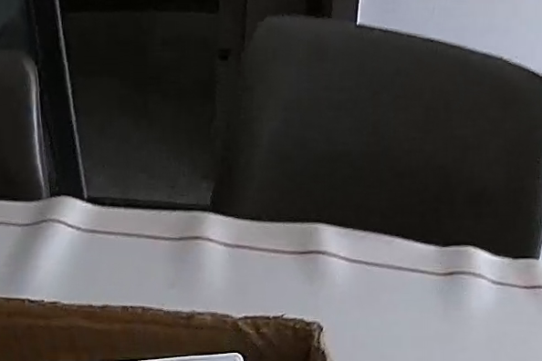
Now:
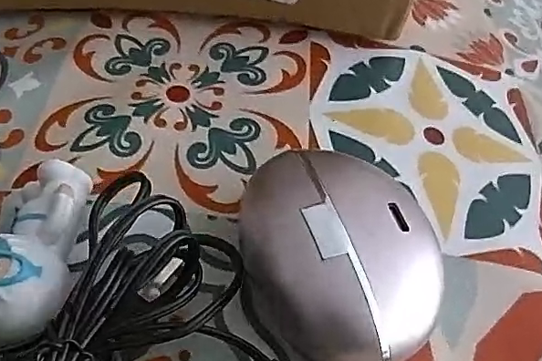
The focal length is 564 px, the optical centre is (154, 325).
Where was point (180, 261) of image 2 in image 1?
out of view
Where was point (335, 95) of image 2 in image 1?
out of view
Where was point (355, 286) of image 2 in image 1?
out of view
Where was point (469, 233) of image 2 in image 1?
out of view
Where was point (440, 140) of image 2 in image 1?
out of view
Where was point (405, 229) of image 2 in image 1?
out of view
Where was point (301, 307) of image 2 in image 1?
out of view
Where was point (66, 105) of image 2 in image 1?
out of view
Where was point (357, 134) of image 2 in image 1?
out of view
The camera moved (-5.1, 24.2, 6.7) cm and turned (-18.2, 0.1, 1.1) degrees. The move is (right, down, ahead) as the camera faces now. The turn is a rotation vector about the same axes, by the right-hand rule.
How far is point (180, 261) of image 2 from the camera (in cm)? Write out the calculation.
Match in image 1: out of view, so can't triangulate
Depth ≈ 14.1 cm
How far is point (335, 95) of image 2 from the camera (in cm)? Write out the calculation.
Match in image 1: out of view, so can't triangulate
Depth ≈ 18.2 cm
